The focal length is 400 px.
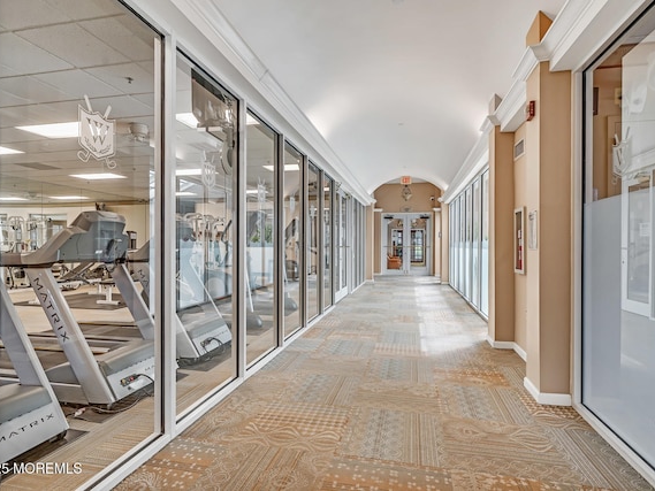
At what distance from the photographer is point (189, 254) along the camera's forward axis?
13.1 ft

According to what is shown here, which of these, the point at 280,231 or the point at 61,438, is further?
the point at 280,231

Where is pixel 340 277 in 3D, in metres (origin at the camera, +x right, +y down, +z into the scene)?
(0.30, 0.75, 9.32)

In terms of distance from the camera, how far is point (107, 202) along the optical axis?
3048 millimetres

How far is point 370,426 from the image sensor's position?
2.83 metres

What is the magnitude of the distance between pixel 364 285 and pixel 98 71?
10.2 m

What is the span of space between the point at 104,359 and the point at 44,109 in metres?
1.89

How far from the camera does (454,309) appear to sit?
25.7ft

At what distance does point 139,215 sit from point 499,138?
411 centimetres

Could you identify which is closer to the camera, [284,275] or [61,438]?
[61,438]

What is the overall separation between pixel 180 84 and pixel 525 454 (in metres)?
3.57

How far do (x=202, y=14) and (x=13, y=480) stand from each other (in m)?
2.92

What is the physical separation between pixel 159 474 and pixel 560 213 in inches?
130

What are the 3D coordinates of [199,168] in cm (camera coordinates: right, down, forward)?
(-119, -72, 375)

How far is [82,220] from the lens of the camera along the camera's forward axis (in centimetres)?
288

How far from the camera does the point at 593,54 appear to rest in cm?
280

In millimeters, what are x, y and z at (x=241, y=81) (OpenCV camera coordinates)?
(-755, -1440, 3503)

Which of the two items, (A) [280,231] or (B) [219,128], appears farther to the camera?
(A) [280,231]

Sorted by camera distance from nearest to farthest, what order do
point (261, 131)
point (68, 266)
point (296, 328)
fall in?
1. point (68, 266)
2. point (261, 131)
3. point (296, 328)

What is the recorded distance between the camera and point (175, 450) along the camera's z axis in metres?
2.50

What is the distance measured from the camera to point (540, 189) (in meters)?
3.17

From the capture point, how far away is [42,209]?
2632mm

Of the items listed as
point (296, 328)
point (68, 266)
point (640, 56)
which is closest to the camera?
point (640, 56)
